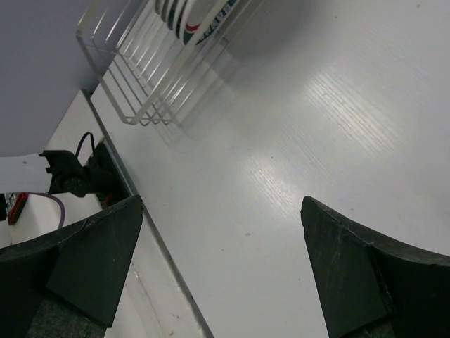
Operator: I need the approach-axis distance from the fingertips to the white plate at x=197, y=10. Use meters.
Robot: 0.300 m.
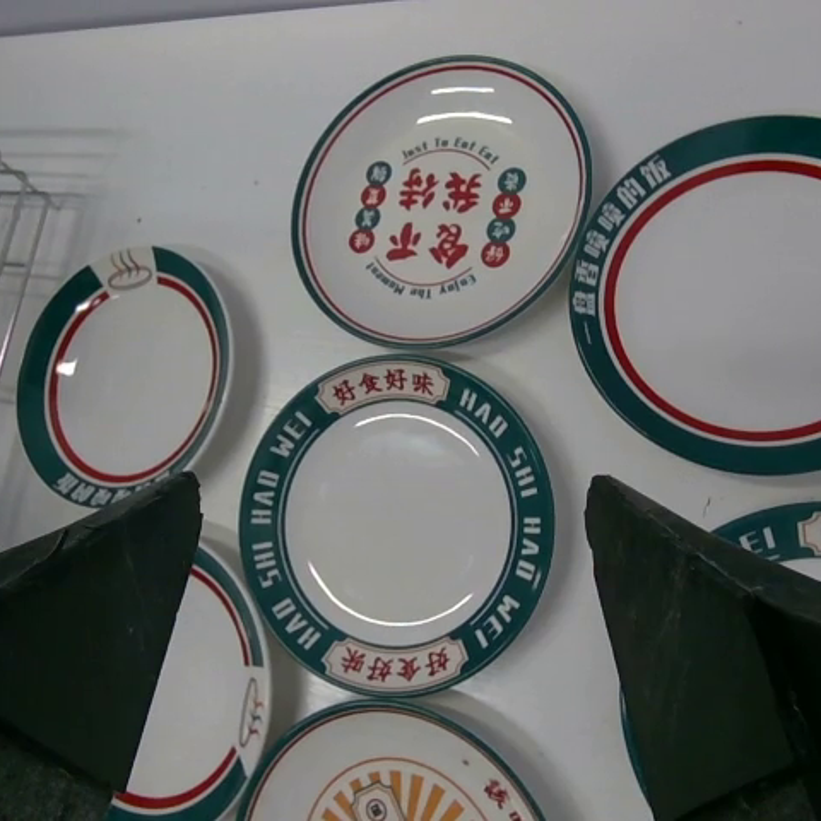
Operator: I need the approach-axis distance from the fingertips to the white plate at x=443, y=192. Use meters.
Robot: 0.315 m.
